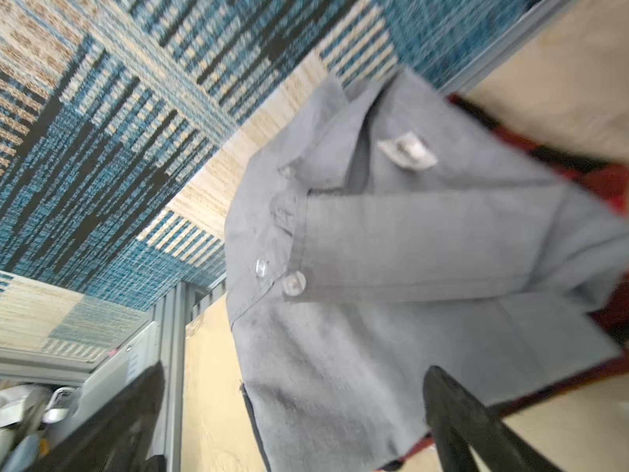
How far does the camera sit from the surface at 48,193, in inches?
It's 11 in away.

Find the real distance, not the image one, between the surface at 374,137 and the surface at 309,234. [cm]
The distance is about 9 cm.

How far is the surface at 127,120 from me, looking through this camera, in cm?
Roughly 26 cm from the viewpoint.

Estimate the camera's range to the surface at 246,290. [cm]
That's 20 cm.

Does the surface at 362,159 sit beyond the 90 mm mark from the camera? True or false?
True.

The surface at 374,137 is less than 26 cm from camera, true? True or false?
True.

